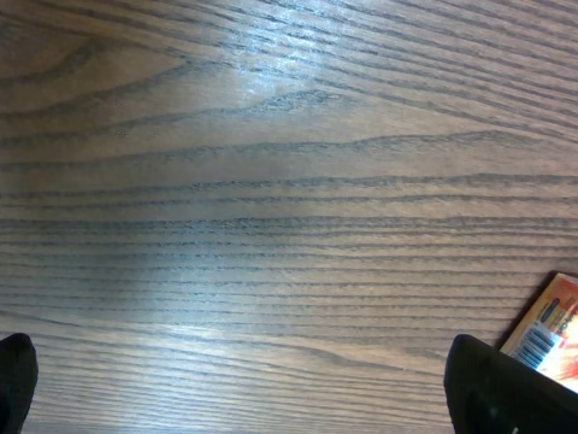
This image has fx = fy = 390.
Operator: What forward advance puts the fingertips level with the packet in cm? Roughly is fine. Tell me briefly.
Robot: 8 cm in the pointing direction.
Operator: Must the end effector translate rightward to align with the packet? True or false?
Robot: True
